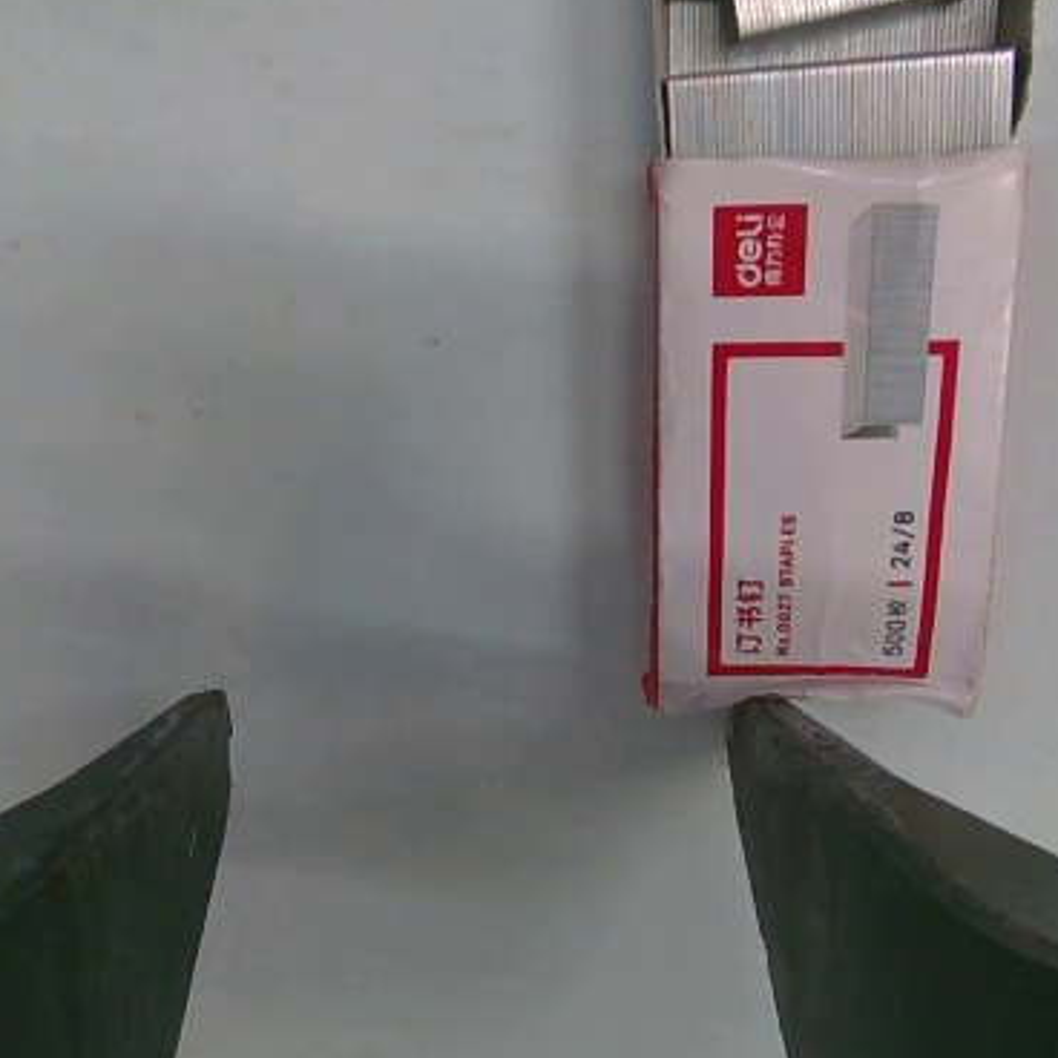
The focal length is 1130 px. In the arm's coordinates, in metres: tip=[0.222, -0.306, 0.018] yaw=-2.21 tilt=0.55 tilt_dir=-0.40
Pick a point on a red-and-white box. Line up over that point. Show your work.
Red-and-white box: at (820, 553)
Going straight down, the gripper lands at: (480, 618)
Error right in the picture ≈ 0.042 m
Error up in the picture ≈ 0.016 m
Picture right, in the arm's axes = (cos(yaw), sin(yaw)) = (cos(-2.21), sin(-2.21)) = (-0.597, -0.803)
Picture up, in the arm's axes = (-sin(yaw), cos(yaw)) = (0.803, -0.597)
Move = error right × picture right + error up × picture up = 0.042 × (-0.597, -0.803) + 0.016 × (0.803, -0.597) = (-0.012, -0.043) m
Goal = tip + move = (0.222, -0.306) + (-0.012, -0.043) = (0.210, -0.349) m
Length of the move = √((-0.012)² + (-0.043)²) = 0.045 m
Lined up to begin with (within 0.02 m)? 0.045 ≥ 0.02, so no
